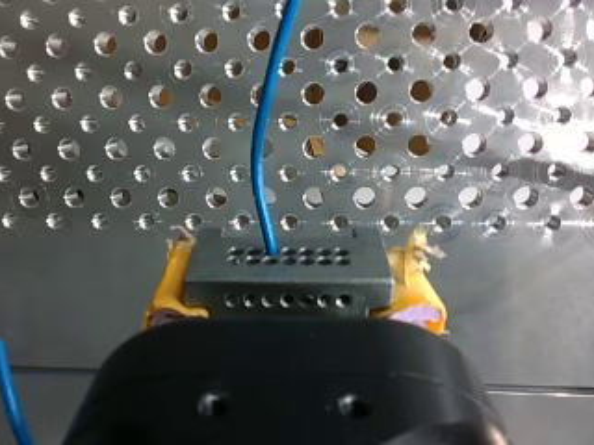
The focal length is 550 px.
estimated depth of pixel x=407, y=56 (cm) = 21
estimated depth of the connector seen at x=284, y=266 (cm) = 12
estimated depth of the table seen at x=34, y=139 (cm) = 23
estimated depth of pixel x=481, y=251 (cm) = 22
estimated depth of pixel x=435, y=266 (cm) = 23
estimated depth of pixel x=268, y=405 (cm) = 7
